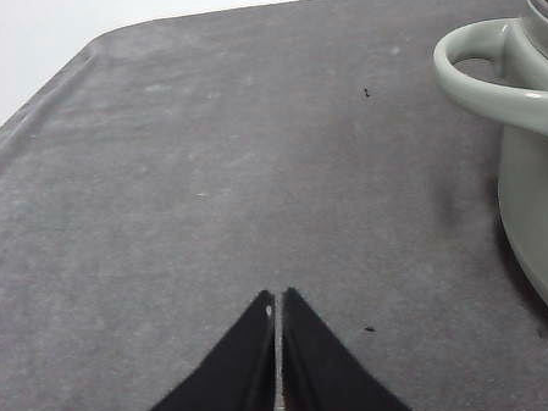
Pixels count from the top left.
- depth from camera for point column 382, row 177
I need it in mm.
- I'd say 364 mm.
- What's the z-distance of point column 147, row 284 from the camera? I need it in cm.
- About 32 cm.
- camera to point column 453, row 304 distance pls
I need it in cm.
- Roughly 27 cm.
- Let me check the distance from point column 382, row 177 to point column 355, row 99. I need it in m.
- About 0.12 m apart.
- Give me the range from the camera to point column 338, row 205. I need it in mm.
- It's 350 mm away.
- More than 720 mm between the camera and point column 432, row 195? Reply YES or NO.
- NO
